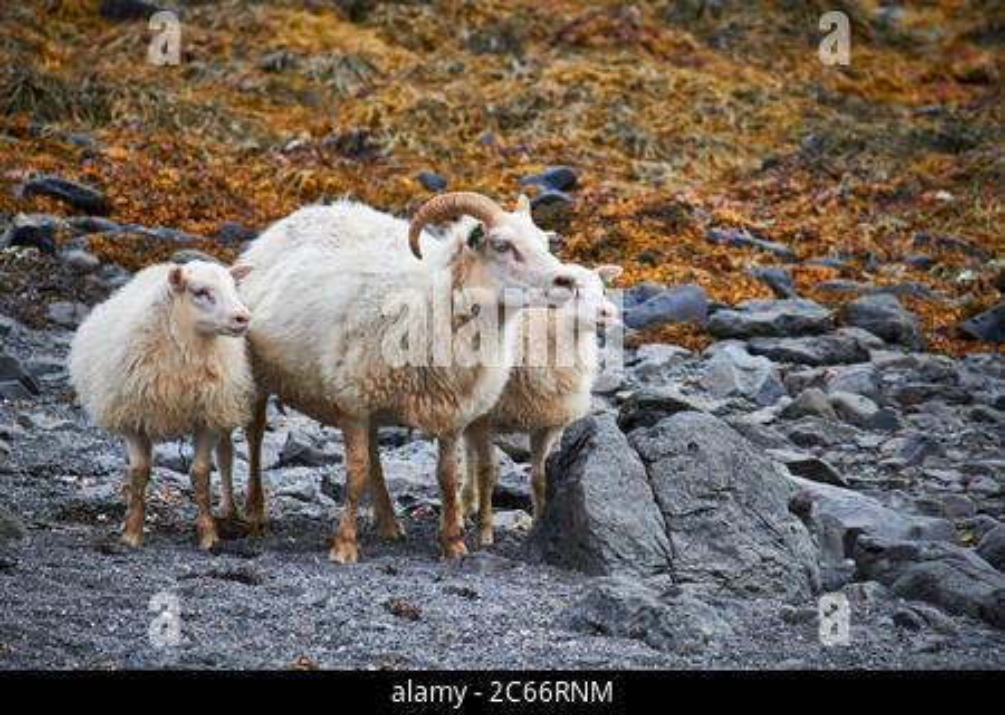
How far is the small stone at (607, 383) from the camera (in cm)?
1449.2
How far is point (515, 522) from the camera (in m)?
10.395
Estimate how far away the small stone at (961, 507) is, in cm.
1092.2
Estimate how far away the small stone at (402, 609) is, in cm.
764.1
